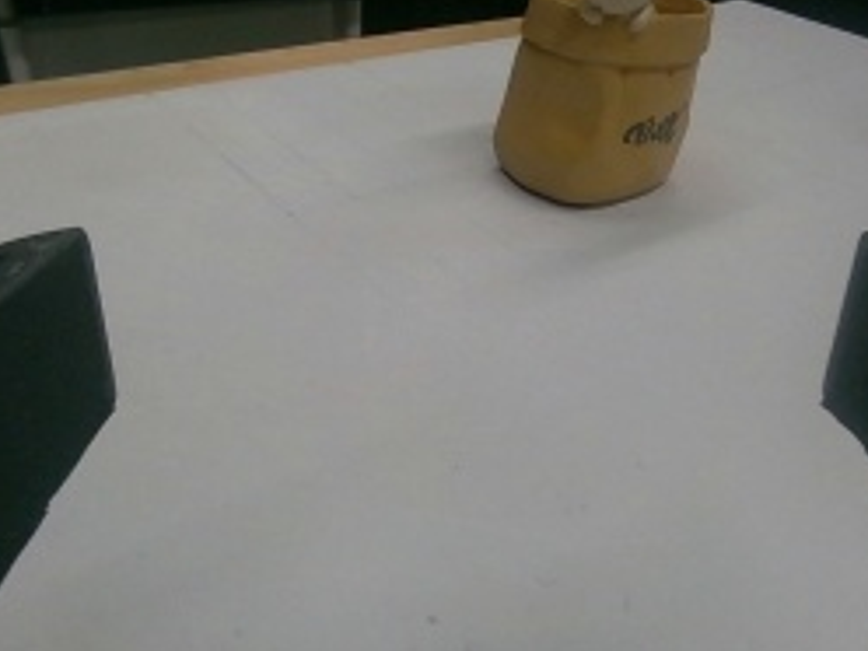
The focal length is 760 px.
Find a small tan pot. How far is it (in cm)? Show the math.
Pixel: (600, 96)
Endpoints: (571, 206), (618, 19)
Size in the image = sqrt((618 - 571)**2 + (206 - 19)**2) = 193 px
Real size ~ 7.4 cm
Distance = focal length * real size / size in the image = 760 * 7.4 / 193 = 29.1 cm
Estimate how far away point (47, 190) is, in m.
0.301
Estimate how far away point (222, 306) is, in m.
0.245
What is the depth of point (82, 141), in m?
0.339
